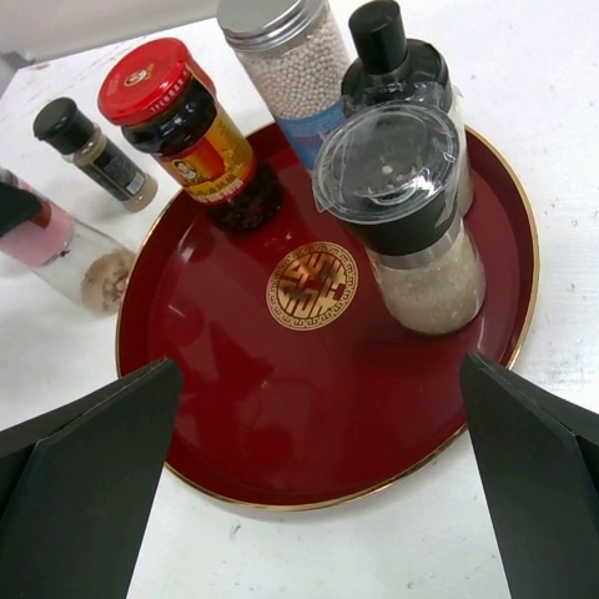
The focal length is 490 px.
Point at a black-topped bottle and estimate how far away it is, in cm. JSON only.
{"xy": [63, 125], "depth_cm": 37.7}
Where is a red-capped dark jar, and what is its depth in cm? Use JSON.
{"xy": [156, 94], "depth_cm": 28.1}
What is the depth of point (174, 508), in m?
0.318
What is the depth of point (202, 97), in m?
0.300
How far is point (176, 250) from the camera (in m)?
0.414
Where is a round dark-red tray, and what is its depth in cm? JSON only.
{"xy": [306, 412], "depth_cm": 31.0}
